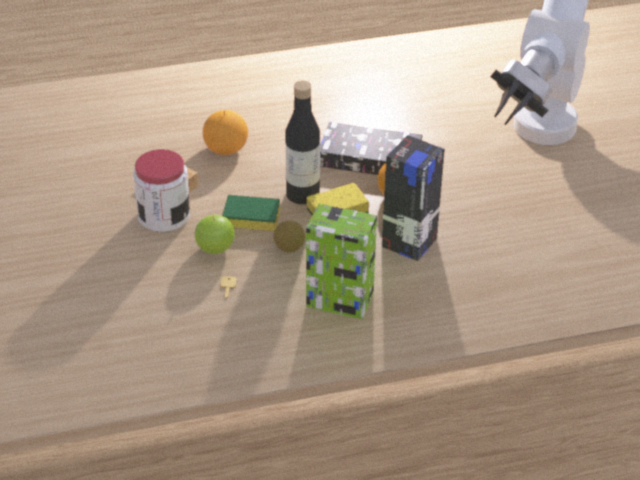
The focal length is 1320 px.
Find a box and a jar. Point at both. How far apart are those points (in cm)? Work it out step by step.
Box: at (340, 260), depth: about 202.2 cm
Jar: at (161, 190), depth: about 218.2 cm
Offset in the image plane: about 31.5 cm
Depth offset = 218.2 - 202.2 = 16.0 cm
Total distance = sqrt(offset in the image plane^2 + depth offset^2) = sqrt(31.5^2 + 16.0^2) = 35.3 cm
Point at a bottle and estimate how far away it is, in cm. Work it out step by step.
Position in the image: (302, 147)
Edges: (285, 142), (319, 142)
Size in pixels = 319 - 285 = 34 px
Actual size: about 5.8 cm
Distance = focal length * actual size / size in pixels = 1320 * 5.8 / 34 = 225.2 cm
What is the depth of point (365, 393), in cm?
301.2
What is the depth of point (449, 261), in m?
2.20
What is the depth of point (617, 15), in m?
2.79
